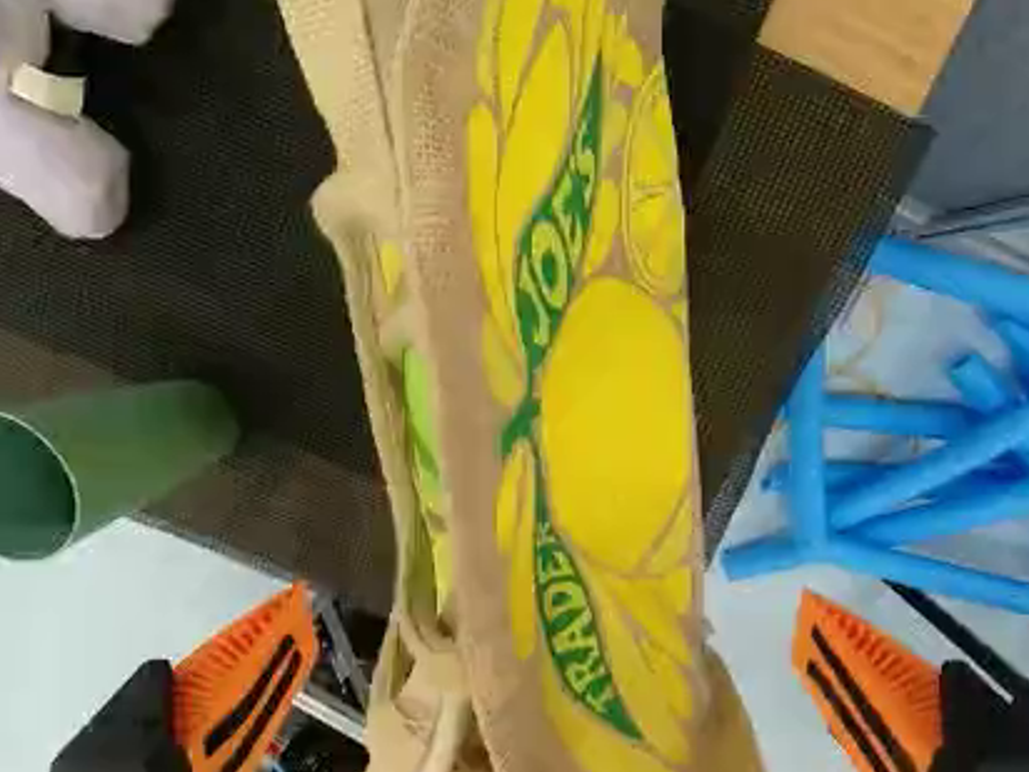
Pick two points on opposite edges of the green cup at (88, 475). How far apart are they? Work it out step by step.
Actual size ≈ 7.9 cm
Opposite edges: (77, 397), (96, 528)
Size in pixels = √((96 − 77)² + (528 − 397)²) = 132 px
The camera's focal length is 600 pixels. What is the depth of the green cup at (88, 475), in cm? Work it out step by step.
Distance from the camera = focal length × actual size / size in pixels = 600 × 7.9 / 132 = 35.9 cm
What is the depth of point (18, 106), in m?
0.341
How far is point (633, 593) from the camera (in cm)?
33.3
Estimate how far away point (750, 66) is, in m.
0.392
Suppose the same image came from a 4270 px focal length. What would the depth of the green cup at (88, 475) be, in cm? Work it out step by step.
Distance from the camera = focal length × actual size / size in pixels = 4270 × 7.9 / 132 = 255.6 cm
